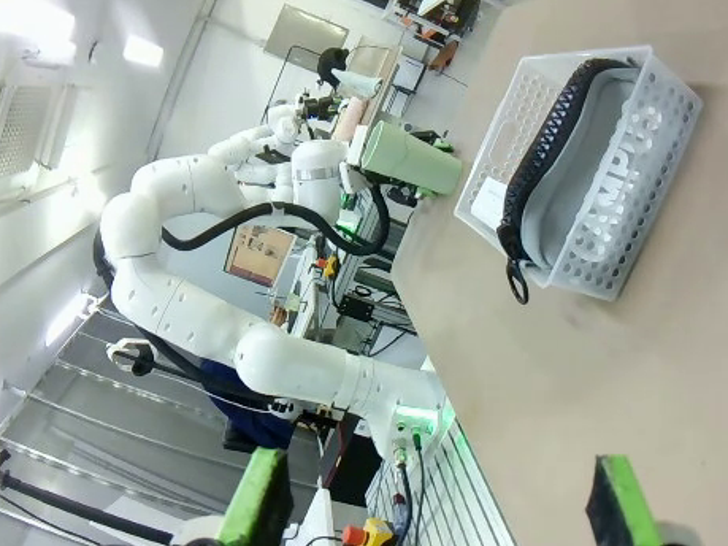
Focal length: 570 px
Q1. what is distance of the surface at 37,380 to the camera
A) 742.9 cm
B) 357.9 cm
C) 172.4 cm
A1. B

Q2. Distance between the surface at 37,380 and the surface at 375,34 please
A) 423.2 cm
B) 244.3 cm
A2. A

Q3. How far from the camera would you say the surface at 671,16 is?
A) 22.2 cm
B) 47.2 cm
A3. B

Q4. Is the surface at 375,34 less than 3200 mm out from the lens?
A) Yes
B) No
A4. B

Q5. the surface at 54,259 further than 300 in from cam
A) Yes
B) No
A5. B

